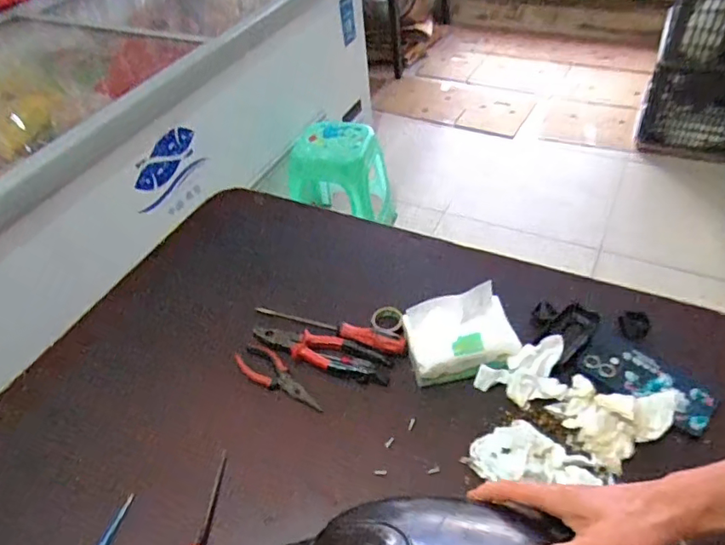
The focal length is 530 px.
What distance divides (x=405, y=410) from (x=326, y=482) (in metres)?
0.134

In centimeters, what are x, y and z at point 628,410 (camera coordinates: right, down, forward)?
(32.7, 17.0, 65.4)

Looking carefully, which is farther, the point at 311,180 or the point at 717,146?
the point at 717,146

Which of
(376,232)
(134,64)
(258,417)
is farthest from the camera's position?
(134,64)

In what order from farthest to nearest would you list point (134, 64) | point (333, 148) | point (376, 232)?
point (134, 64) > point (333, 148) > point (376, 232)

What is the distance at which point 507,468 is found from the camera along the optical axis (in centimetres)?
62.1

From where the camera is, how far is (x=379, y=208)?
6.760 feet

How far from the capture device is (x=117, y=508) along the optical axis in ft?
2.138

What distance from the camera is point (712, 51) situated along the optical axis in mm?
2067

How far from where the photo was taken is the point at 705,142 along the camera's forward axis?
2238 mm

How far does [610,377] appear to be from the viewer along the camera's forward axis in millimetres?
697

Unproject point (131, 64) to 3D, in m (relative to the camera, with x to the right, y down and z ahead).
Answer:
(-0.917, -0.826, 2.108)

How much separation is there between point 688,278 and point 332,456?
168.8cm

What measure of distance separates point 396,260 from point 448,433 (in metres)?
0.344

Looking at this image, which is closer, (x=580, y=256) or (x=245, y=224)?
(x=245, y=224)

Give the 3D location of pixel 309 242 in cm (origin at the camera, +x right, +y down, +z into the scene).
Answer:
(-9.5, -5.4, 94.9)

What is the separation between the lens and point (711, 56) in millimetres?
2073

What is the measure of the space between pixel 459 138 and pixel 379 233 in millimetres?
1658

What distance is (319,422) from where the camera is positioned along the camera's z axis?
2.292 feet

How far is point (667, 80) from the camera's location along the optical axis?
6.927 feet

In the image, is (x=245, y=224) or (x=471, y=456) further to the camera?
(x=245, y=224)

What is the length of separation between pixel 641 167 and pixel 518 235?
2.572 feet

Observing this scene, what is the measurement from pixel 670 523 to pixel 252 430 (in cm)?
49.7
